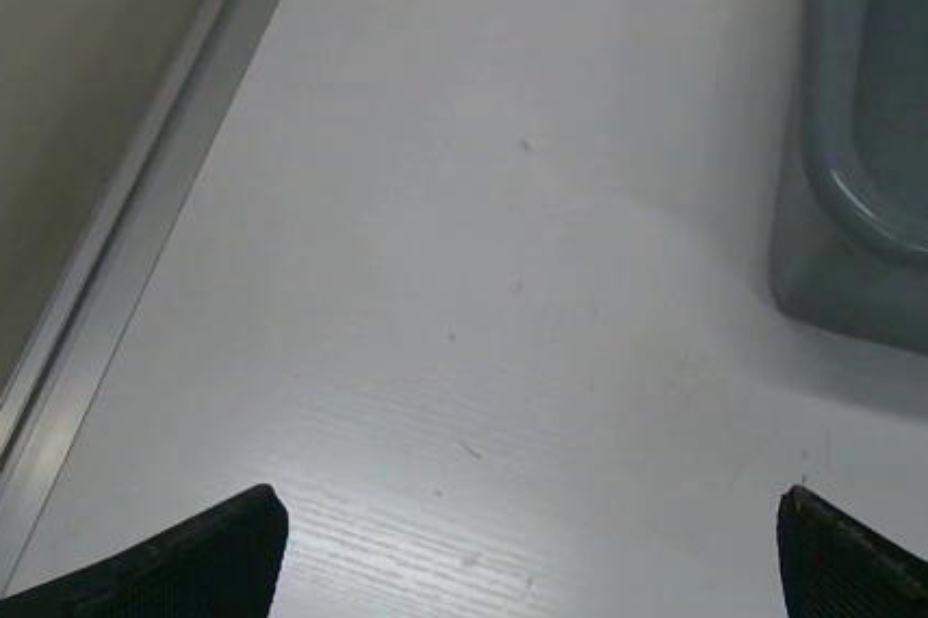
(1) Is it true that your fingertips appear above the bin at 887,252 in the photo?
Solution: no
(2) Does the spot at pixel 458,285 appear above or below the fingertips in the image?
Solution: above
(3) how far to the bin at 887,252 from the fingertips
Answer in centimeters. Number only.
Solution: 20.1
